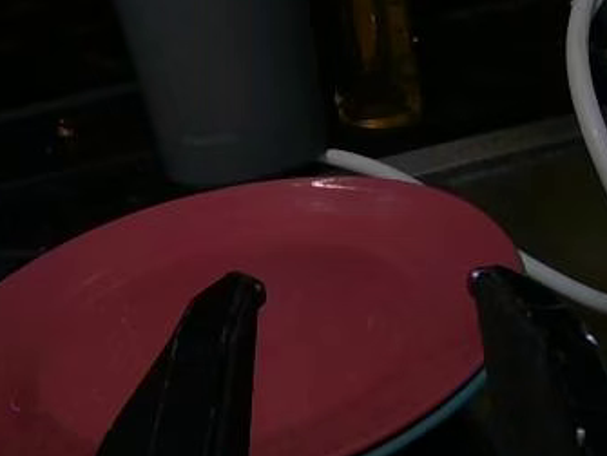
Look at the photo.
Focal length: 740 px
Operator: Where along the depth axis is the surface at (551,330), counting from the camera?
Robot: approx. 3.4 inches
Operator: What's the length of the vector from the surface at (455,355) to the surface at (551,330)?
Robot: approx. 5.5 inches
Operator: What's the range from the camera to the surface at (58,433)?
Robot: approx. 9.7 inches
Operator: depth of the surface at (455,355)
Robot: approx. 8.7 inches
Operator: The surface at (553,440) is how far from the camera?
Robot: approx. 3.1 inches
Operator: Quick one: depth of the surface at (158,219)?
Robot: approx. 14.6 inches
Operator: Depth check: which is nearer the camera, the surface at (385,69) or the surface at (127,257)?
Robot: the surface at (127,257)
